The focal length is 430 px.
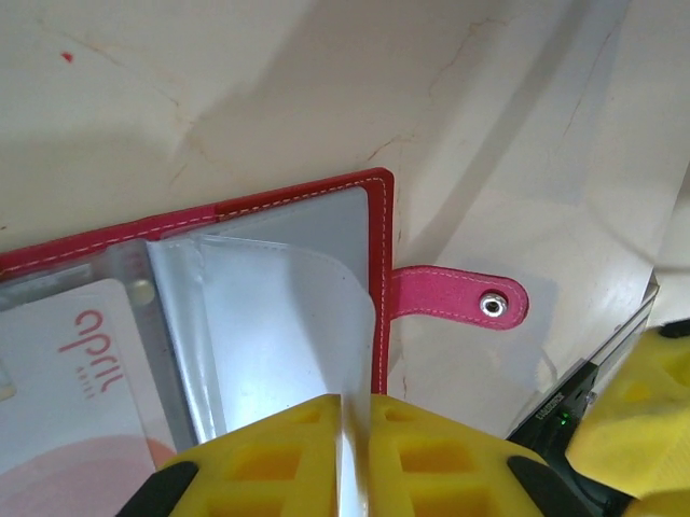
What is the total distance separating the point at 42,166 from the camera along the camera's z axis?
7.8 cm

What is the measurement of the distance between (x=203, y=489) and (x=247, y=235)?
57mm

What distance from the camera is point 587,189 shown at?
26.1cm

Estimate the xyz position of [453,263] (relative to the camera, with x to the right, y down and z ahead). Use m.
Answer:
(0.047, 0.002, 0.184)

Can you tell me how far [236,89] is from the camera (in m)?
0.10

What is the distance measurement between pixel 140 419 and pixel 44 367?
0.03 metres

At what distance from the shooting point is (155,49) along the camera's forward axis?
0.08 meters

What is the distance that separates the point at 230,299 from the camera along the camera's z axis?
104 mm

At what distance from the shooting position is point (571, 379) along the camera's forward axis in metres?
0.39

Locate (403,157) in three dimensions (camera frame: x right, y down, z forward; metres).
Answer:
(0.019, -0.033, 0.141)

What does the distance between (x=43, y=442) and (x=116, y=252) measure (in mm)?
41

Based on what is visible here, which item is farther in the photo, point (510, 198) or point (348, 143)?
point (510, 198)

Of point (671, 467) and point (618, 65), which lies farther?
point (618, 65)

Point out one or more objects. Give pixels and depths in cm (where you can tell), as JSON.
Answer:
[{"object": "pale april card", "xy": [76, 367], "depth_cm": 8.5}, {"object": "clear sleeve", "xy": [286, 324]}]

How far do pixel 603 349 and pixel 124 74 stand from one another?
0.49 m

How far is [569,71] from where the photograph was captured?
0.20 meters

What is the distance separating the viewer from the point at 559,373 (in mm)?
354

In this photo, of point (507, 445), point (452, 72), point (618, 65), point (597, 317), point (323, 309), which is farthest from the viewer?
point (597, 317)
